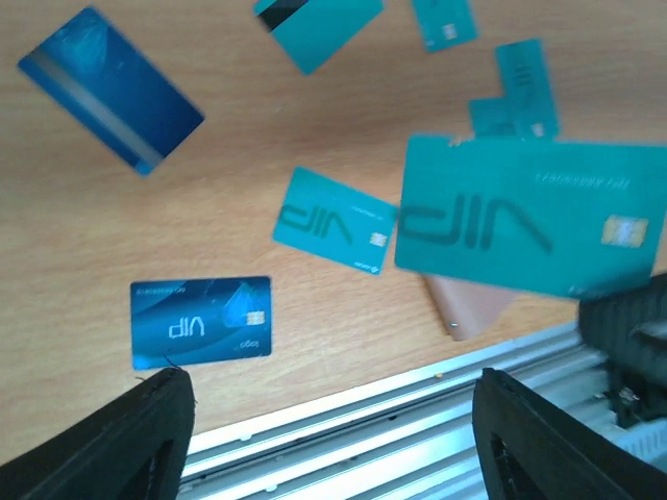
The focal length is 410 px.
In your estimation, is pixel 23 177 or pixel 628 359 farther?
pixel 23 177

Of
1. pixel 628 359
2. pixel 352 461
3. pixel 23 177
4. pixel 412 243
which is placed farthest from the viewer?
pixel 352 461

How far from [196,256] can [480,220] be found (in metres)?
0.17

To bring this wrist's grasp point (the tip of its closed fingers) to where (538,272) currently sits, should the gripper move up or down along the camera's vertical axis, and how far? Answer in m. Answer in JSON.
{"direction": "up", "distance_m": 0.025}

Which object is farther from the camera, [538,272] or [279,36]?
[279,36]

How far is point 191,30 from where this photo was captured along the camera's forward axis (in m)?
0.25

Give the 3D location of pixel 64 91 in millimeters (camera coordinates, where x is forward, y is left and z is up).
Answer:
(225, 148, 87)

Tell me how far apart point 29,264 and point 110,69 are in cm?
11.9

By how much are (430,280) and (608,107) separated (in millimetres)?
258

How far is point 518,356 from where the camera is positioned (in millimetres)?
356

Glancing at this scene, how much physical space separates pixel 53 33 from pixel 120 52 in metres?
0.03

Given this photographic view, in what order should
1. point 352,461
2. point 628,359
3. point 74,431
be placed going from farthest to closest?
point 352,461, point 628,359, point 74,431

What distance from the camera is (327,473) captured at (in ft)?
0.95

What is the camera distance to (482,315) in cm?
31.3

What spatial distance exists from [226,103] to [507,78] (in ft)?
0.76

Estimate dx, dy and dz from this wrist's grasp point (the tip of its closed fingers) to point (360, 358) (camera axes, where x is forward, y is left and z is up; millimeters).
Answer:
(202, -21, -48)

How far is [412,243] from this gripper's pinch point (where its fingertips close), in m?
0.08

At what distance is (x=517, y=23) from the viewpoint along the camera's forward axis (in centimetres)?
34.0

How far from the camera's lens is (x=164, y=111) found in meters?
0.24

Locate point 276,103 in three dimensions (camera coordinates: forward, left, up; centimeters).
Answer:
(26.8, 3.5, 9.4)

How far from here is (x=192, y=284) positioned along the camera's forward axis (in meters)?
0.25

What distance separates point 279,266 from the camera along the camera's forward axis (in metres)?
0.27

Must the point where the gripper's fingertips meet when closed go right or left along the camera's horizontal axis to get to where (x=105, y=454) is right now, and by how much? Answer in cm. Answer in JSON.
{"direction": "left", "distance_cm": 3.7}

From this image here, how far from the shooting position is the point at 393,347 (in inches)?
12.11

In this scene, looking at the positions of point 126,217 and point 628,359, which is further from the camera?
point 126,217

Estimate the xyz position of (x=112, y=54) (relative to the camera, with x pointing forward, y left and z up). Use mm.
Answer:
(233, 126, 111)

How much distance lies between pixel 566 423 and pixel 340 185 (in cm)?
23.3
